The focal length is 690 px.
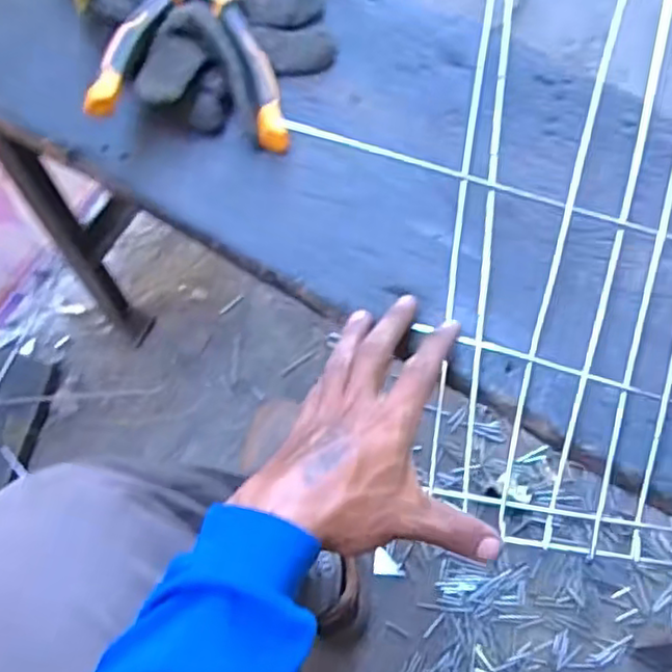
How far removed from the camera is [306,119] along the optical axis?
515 mm

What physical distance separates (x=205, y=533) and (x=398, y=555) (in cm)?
49.2

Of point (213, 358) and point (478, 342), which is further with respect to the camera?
point (213, 358)

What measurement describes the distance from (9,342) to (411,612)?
606 mm

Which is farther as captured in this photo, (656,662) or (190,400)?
(190,400)

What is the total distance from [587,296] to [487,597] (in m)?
0.451

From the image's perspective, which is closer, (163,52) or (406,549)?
(163,52)

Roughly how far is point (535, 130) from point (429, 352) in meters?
0.200

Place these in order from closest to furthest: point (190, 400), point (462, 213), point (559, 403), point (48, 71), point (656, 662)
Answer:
1. point (559, 403)
2. point (462, 213)
3. point (48, 71)
4. point (656, 662)
5. point (190, 400)

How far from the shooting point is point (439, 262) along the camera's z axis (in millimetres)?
466

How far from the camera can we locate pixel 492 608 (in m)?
0.754

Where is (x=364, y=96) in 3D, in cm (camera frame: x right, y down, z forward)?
(2.2, -17.0, 52.3)

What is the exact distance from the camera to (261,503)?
33.4 cm

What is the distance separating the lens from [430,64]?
0.526 meters

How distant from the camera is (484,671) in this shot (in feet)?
2.396

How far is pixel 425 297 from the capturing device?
0.457 meters

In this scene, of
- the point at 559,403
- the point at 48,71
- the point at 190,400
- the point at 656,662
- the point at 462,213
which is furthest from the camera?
the point at 190,400

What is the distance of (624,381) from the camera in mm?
421

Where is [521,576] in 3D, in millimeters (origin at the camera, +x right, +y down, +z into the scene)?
(218, 281, 763)

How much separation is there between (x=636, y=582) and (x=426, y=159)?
56.0cm

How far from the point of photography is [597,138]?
49.8 cm

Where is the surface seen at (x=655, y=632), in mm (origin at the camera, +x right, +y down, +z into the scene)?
(366, 337, 730)

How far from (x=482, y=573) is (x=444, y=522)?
44.3cm
